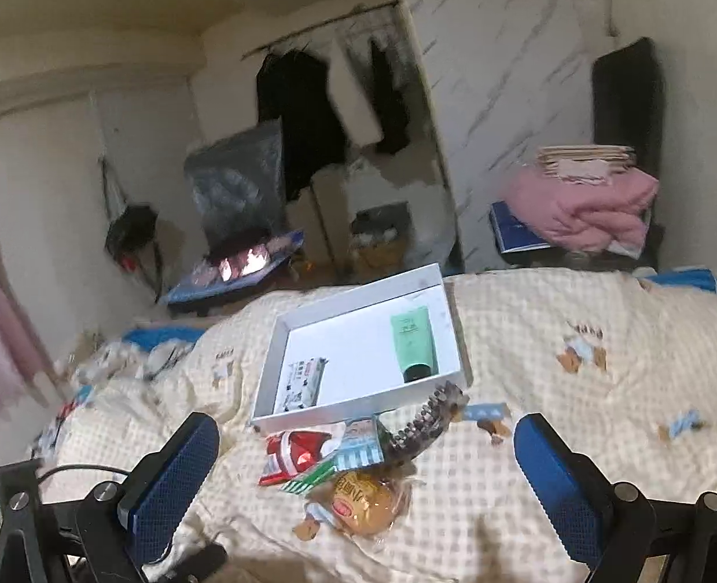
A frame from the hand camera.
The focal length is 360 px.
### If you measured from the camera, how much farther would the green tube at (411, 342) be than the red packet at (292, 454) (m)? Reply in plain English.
Around 0.065 m, I think.

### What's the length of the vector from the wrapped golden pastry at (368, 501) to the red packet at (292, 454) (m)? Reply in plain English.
Around 0.116 m.

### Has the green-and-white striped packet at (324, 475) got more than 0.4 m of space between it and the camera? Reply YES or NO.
NO

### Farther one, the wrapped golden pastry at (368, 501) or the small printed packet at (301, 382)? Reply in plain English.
I'd go with the small printed packet.

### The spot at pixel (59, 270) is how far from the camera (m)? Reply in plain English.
The camera is 1.191 m from the spot at pixel (59, 270).

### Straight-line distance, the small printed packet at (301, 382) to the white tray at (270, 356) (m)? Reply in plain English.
Roughly 0.080 m in a straight line.

